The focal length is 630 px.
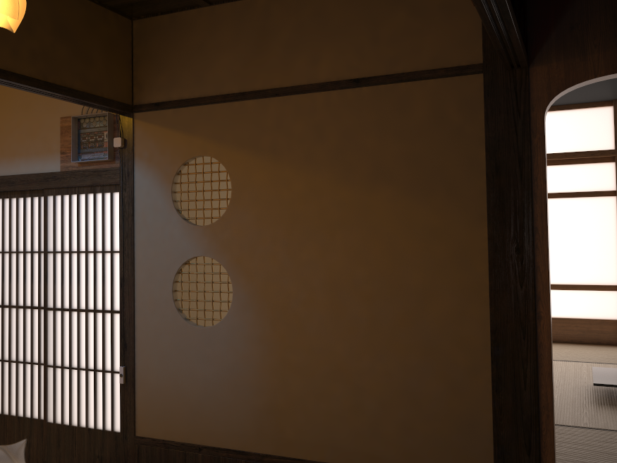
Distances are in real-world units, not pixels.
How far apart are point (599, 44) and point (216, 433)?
9.47ft

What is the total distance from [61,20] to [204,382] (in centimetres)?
219

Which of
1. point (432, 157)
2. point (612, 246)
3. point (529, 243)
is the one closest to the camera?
point (529, 243)

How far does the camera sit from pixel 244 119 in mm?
3596

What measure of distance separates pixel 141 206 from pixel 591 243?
8.82 meters

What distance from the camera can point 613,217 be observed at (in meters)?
10.4

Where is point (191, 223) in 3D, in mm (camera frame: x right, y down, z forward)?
(-705, -49, 3766)

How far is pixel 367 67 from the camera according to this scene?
3.29m

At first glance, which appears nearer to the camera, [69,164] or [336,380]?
[336,380]

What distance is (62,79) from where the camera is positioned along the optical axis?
133 inches

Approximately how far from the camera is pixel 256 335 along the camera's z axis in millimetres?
3565

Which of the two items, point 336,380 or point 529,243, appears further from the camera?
point 336,380

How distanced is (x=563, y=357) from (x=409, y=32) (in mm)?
4109

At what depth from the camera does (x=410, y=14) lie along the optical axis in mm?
3202

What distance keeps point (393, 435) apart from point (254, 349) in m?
0.89

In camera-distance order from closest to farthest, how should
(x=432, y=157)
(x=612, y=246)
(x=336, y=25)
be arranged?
1. (x=432, y=157)
2. (x=336, y=25)
3. (x=612, y=246)

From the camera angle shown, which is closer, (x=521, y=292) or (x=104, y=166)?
(x=521, y=292)

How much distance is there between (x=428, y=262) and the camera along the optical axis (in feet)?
10.4

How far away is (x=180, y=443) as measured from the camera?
3762 millimetres

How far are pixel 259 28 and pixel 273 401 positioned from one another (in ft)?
6.93

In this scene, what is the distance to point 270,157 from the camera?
3527mm

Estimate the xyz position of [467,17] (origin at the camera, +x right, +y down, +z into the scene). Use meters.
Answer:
(0.79, -1.07, 3.08)

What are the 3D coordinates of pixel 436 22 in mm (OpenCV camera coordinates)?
(654, -1061, 3147)
